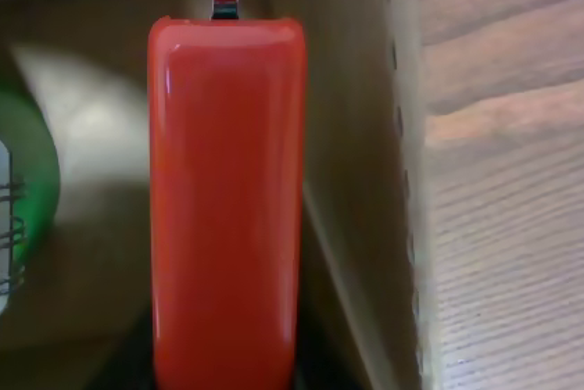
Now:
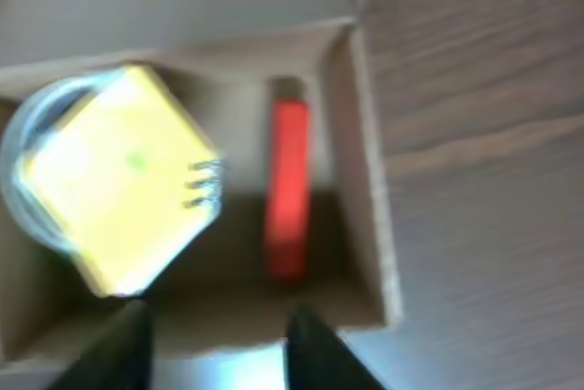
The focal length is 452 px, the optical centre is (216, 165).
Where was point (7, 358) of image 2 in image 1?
out of view
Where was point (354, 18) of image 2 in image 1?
out of view
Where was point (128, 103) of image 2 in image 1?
out of view
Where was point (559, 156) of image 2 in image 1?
out of view
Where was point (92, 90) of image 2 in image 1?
out of view
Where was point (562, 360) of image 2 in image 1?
out of view
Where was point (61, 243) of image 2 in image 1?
out of view
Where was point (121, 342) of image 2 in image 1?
on the gripper
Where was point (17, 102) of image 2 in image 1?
out of view
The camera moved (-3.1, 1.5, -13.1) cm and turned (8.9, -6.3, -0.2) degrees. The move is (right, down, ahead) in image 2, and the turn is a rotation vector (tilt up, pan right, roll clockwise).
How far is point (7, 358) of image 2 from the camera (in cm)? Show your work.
Same point in image 1: out of view, so can't triangulate
Estimated depth: about 21.7 cm
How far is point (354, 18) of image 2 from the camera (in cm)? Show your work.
Same point in image 1: out of view, so can't triangulate
Estimated depth: about 19.6 cm
